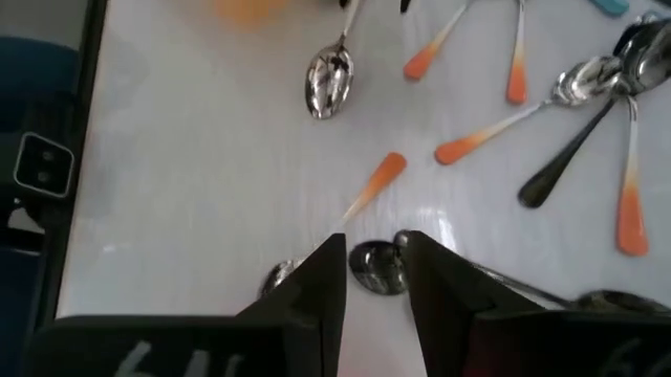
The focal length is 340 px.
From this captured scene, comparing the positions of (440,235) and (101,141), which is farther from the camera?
(101,141)

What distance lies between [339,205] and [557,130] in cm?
19.5

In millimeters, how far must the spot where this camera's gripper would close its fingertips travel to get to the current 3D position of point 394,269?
142

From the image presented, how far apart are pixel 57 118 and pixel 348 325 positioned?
311 millimetres

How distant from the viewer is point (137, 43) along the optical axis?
1.127 feet

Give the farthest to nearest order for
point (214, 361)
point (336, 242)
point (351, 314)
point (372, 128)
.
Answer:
point (372, 128)
point (351, 314)
point (336, 242)
point (214, 361)

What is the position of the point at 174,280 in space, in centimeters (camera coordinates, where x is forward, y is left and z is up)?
(26.7, 13.1, -7.0)

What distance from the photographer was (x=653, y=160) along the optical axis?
271mm

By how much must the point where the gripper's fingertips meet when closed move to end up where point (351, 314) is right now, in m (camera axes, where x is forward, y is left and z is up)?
(0.141, 0.002, -0.073)

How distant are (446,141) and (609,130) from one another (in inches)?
5.35

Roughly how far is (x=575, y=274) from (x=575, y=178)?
0.077m

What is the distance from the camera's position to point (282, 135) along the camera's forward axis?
0.983 feet

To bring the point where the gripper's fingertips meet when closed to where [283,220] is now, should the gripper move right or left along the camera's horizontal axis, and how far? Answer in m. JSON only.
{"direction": "left", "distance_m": 0.056}

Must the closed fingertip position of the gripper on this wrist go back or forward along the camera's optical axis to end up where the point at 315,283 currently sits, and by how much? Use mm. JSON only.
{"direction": "back", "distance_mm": 38}

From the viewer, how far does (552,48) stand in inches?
12.17

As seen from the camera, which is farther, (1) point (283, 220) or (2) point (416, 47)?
(2) point (416, 47)

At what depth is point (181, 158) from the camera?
0.299 meters

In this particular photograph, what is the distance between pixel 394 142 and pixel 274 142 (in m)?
0.105

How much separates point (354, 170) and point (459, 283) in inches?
8.61

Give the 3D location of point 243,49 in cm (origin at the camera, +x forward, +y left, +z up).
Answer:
(33.1, 9.4, 13.9)

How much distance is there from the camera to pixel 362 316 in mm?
250

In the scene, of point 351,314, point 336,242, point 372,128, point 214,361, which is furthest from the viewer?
point 372,128

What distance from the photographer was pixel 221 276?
265mm

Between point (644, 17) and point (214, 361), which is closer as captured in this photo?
point (214, 361)

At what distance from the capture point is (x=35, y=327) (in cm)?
26.3

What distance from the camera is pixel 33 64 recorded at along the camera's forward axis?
335 millimetres

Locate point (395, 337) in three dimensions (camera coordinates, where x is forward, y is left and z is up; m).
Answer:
(0.244, -0.040, -0.105)
